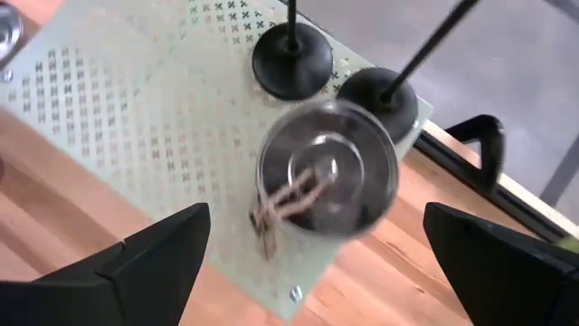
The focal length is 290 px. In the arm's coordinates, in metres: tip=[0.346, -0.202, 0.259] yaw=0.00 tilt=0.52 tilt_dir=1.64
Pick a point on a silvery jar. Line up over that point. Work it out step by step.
Silvery jar: pixel (327, 177)
Spot straight below the gripper: (318, 212)
Error right in the picture ≈ 0.005 m
Error up in the picture ≈ 0.019 m
Picture right, in the arm's axes = (cos(yaw), sin(yaw)) = (cos(0.00), sin(0.00)) = (1.000, 0.000)
Picture up, in the arm's axes = (-sin(yaw), cos(yaw)) = (0.000, 1.000)
Move = error right * picture right + error up * picture up = 0.005 * (1.000, 0.000) + 0.019 * (0.000, 1.000) = (0.005, 0.019) m
New position = tip + move = (0.346, -0.202) + (0.005, 0.019) = (0.351, -0.183) m
Distance to move = sqrt(0.005^2 + 0.019^2) = 0.01965 m
Already lined up (within 0.02 m)? 0.01965 < 0.02, so yes
